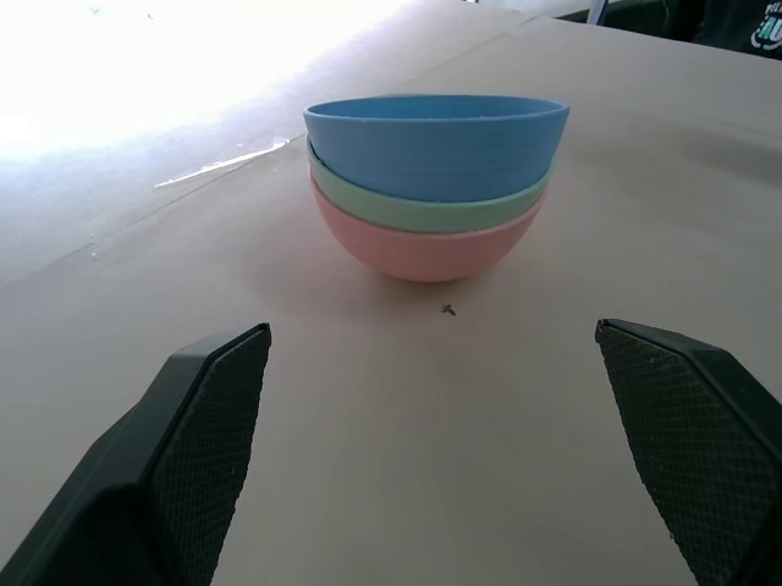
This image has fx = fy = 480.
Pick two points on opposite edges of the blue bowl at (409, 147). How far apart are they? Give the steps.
Physical span: about 10.9 cm
Endpoints: (313, 145), (555, 150)
Span in the image = sqrt((555 - 313)^2 + (150 - 145)^2) = 242 px
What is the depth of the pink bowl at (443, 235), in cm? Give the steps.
Physical span: about 9.4 cm
Endpoints: (331, 230), (518, 239)
Span in the image = sqrt((518 - 331)^2 + (239 - 230)^2) = 187 px
Distance = focal length * physical span / span in the image = 480 * 9.4 / 187 = 24.1 cm
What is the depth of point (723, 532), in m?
0.065
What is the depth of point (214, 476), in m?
0.071
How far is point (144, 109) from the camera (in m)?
0.435
